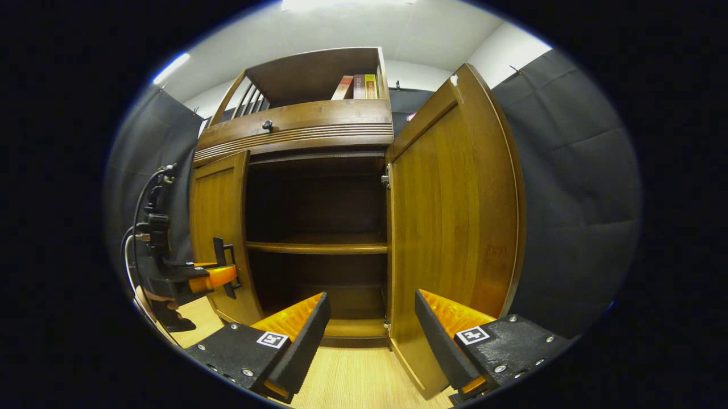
[INFO] depth at point [444, 108] (inches): 5
[INFO] point [463, 292] distance to camera (inches): 5
[INFO] point [404, 329]-to-point [294, 168] depth gap (inches): 8
[INFO] nearer item, point [343, 93] vs point [359, 188]: point [343, 93]
